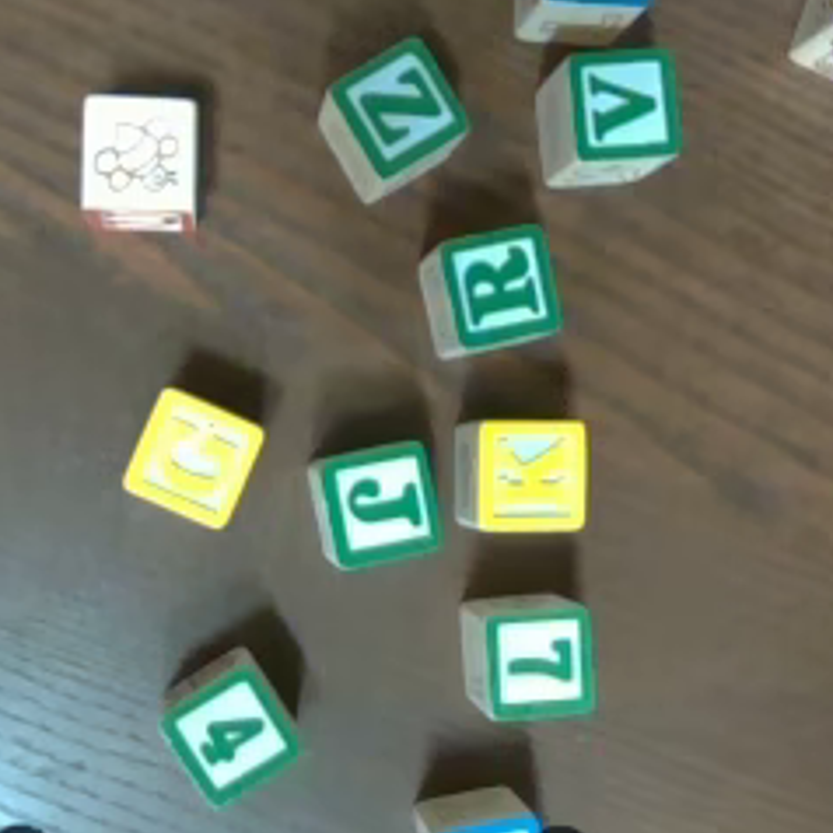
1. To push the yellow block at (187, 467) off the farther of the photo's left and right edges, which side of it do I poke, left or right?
Left.
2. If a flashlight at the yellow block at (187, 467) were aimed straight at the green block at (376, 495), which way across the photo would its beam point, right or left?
Right.
